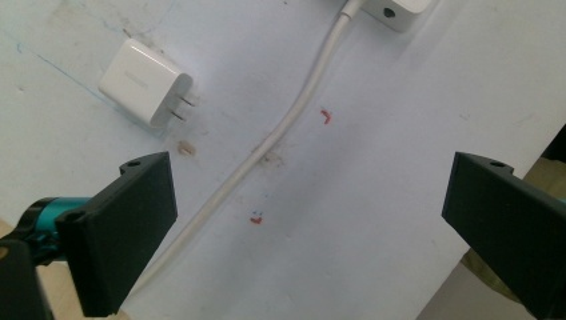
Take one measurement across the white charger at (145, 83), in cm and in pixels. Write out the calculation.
Actual size: about 4.6 cm
Edge pixels: (127, 111), (163, 58)
Apparent size = sqrt((163 - 127)^2 + (111 - 58)^2) = 64 px
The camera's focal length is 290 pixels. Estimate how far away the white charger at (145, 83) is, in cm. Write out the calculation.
Depth = focal length * actual size / apparent size = 290 * 4.6 / 64 = 20.8 cm
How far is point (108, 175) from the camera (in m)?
0.237
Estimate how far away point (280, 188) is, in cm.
22.6
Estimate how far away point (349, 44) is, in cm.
21.9
